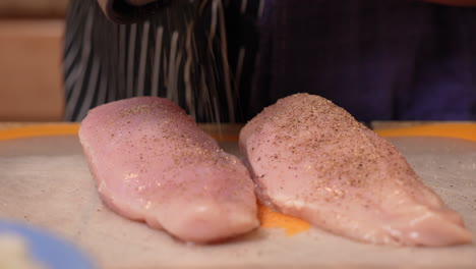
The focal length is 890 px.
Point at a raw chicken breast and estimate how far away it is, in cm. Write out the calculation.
Position in the image: (342, 177)
Opposite edges: (246, 124), (464, 243)
Apparent span = sqrt((464 - 246)^2 + (243 - 124)^2) = 248 px
True span: about 16.0 cm
Distance from the camera = focal length * true span / apparent span = 890 * 16.0 / 248 = 57.4 cm
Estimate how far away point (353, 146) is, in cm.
59.9
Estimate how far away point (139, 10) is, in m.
0.67
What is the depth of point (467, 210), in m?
0.59
